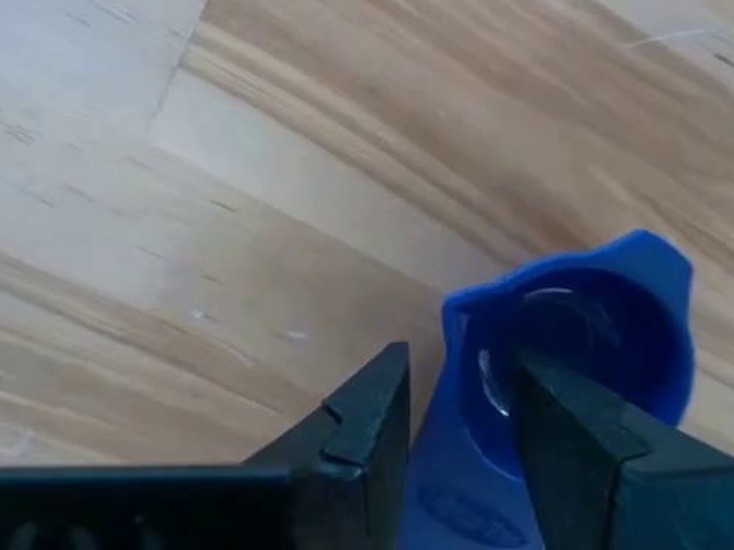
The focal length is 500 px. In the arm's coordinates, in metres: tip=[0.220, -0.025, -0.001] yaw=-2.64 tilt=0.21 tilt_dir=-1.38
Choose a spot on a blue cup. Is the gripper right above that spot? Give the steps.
Blue cup: pixel (589, 306)
Going straight down, the gripper lands at: (465, 360)
Error right in the picture ≈ 0.030 m
Error up in the picture ≈ 0.011 m
Picture right, in the arm's axes = (cos(yaw), sin(yaw)) = (cos(-2.64), sin(-2.64)) = (-0.877, -0.481)
Picture up, in the arm's axes = (-sin(yaw), cos(yaw)) = (0.481, -0.877)
Move = error right × picture right + error up × picture up = 0.030 × (-0.877, -0.481) + 0.011 × (0.481, -0.877) = (-0.021, -0.024) m
New position = tip + move = (0.220, -0.025) + (-0.021, -0.024) = (0.199, -0.049) m
Length of the move = √((-0.021)² + (-0.024)²) = 0.032 m
Lined up (within 0.02 m)? 0.032 ≥ 0.02, so no
